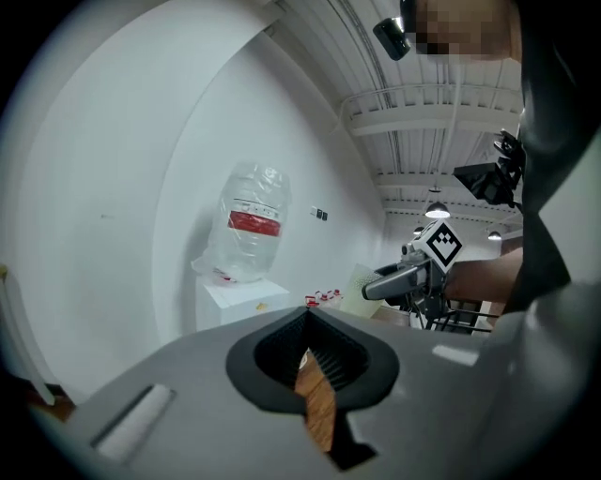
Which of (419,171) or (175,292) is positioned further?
(419,171)

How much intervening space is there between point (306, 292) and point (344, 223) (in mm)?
1147

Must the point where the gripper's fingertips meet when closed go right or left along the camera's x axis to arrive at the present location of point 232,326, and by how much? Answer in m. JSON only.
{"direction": "left", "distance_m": 0.050}

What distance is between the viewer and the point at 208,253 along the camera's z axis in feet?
1.491

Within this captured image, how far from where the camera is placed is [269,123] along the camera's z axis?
91.9 centimetres

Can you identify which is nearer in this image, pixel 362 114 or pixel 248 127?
pixel 248 127

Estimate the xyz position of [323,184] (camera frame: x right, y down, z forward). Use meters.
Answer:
(0.243, -0.623, 1.561)

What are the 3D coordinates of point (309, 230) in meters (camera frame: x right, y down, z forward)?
(0.073, -0.083, 1.467)

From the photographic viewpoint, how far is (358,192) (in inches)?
93.76

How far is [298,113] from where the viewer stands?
3.666ft

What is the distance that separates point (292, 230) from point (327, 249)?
26.67 inches

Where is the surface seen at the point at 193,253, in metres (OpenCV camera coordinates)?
(-0.595, 0.085, 0.666)

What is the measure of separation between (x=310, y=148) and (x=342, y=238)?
4.295ft

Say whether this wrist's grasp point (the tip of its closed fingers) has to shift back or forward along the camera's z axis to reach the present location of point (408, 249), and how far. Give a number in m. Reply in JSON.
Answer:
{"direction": "forward", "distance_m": 0.131}

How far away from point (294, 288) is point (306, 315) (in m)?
1.373

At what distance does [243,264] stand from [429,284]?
0.511m

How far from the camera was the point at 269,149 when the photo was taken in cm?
96.7

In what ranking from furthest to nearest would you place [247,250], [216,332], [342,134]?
[342,134] → [247,250] → [216,332]

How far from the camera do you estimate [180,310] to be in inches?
24.13

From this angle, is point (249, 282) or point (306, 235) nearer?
point (249, 282)

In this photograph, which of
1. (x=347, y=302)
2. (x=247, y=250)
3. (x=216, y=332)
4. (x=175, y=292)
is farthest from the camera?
(x=175, y=292)

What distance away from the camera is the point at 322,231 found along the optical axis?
1.655m

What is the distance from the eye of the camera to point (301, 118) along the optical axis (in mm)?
1166

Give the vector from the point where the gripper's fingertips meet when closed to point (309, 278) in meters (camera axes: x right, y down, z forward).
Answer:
(0.072, 0.409, 1.450)

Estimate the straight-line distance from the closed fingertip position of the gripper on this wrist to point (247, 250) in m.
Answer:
0.410

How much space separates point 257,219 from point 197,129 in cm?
68.4

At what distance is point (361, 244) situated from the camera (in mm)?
2758
